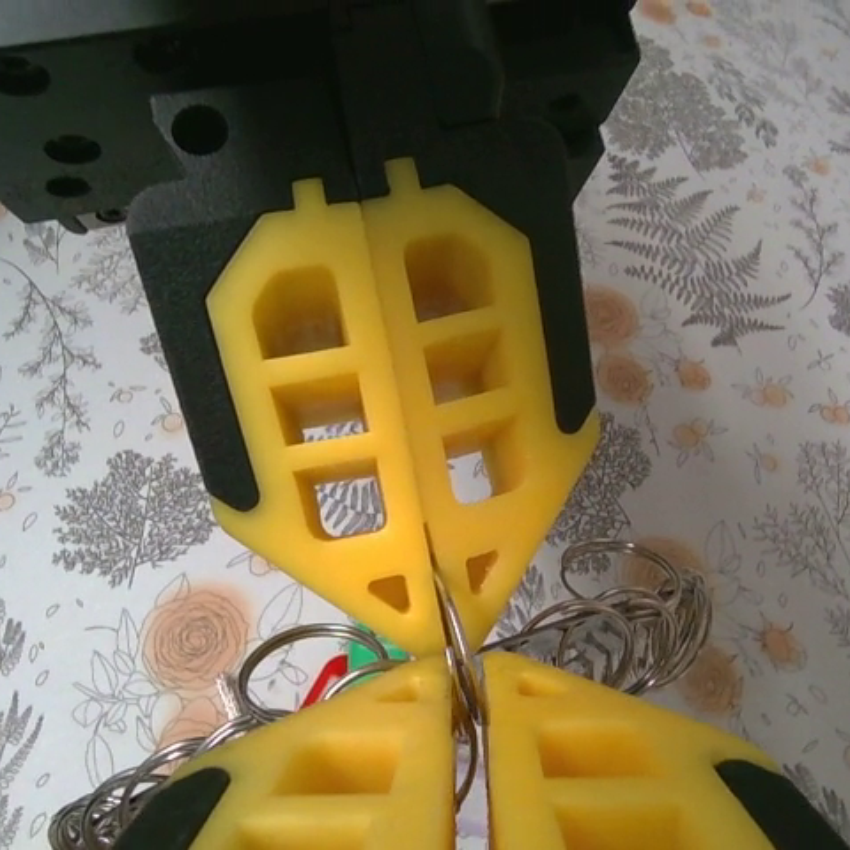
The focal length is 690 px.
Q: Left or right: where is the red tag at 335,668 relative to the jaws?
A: left
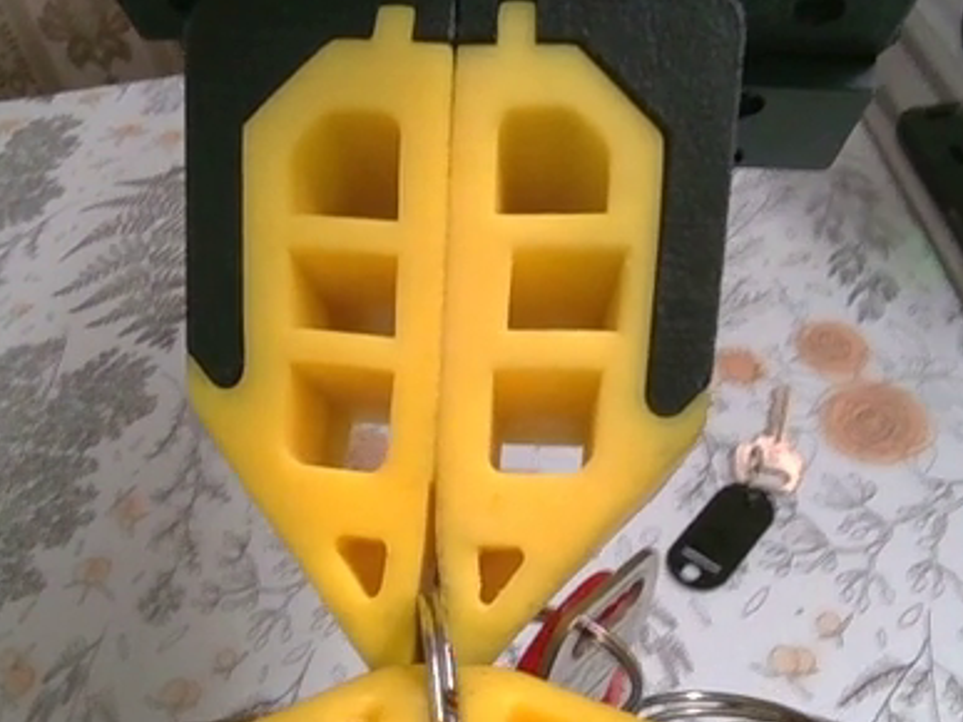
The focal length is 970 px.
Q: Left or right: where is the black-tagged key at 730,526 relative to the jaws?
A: right
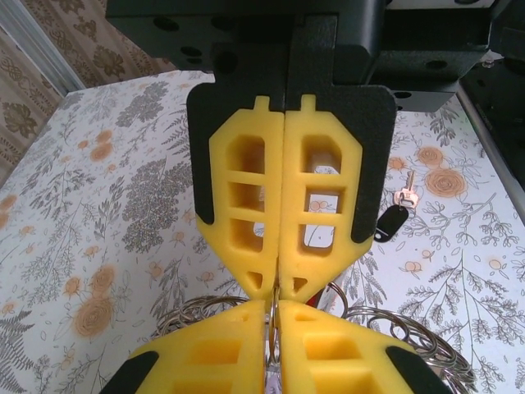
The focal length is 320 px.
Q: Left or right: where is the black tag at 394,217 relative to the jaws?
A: right
